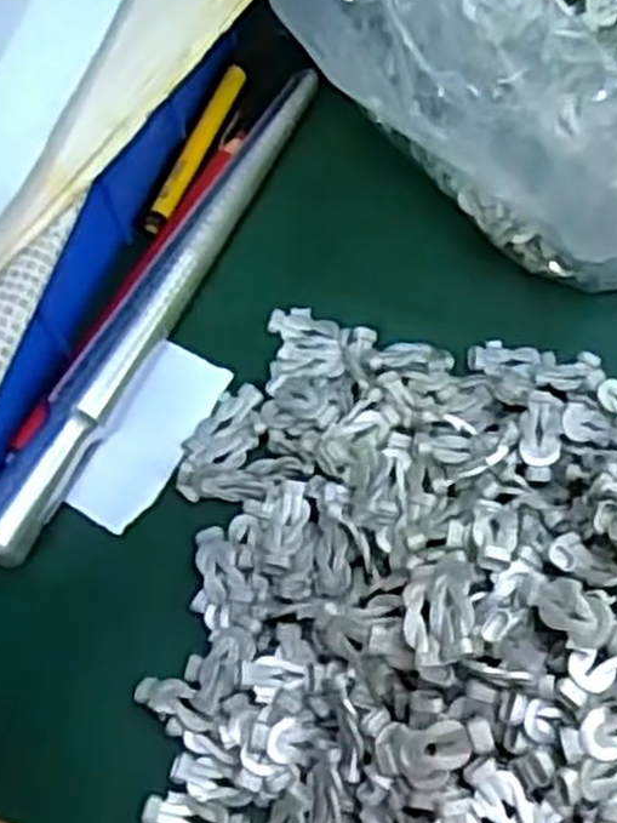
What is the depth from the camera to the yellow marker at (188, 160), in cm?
39.9
